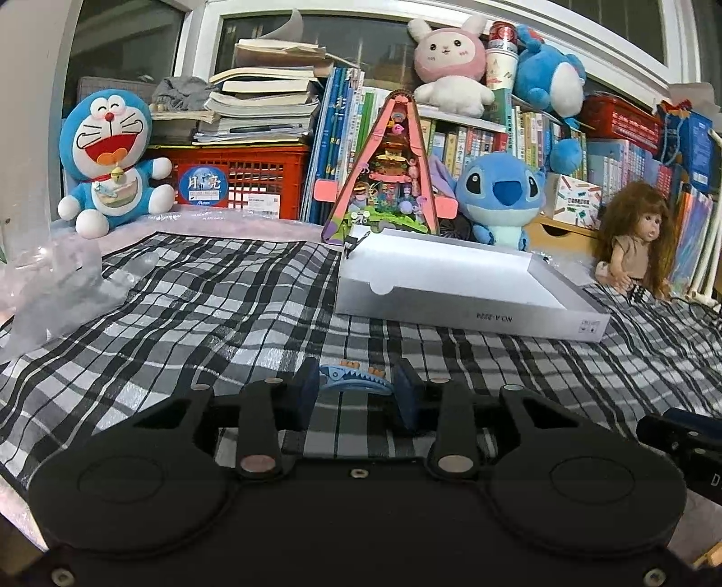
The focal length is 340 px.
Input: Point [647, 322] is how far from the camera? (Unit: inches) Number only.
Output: 14.5
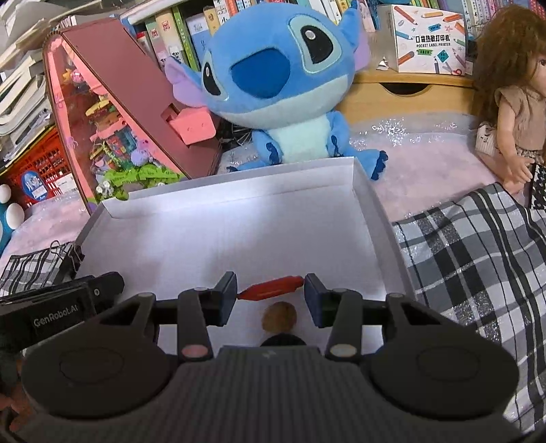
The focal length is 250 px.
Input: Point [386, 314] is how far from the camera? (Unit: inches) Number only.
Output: 3.1
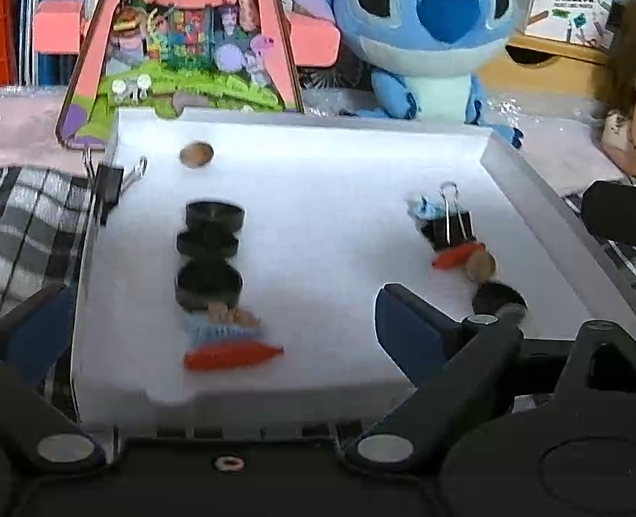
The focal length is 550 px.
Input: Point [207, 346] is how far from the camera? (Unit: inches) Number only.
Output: 9.6
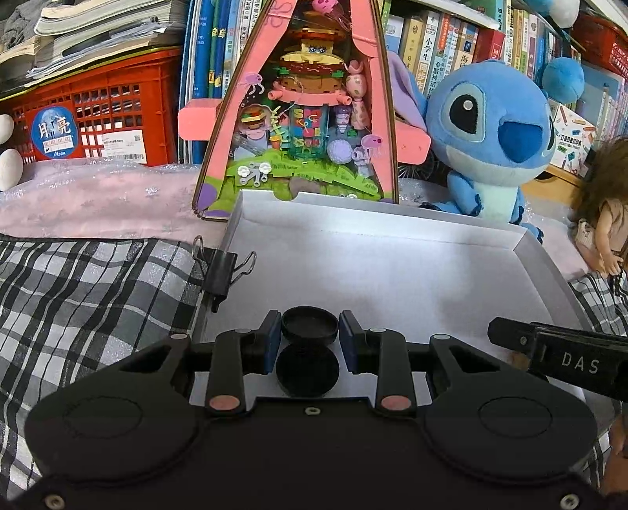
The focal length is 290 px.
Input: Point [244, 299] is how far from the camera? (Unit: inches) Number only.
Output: 7.1
